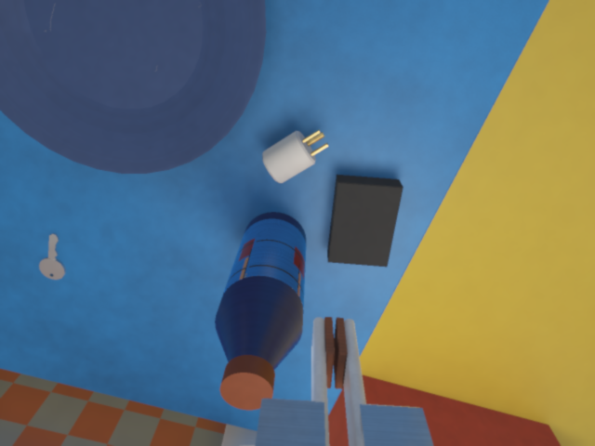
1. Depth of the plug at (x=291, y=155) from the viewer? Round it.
31 cm
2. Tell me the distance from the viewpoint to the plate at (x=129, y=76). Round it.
31 cm
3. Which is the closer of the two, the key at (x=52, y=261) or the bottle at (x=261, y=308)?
the bottle
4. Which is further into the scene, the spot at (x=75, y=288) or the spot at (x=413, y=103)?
the spot at (x=75, y=288)
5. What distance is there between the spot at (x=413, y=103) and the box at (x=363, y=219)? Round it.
10 cm
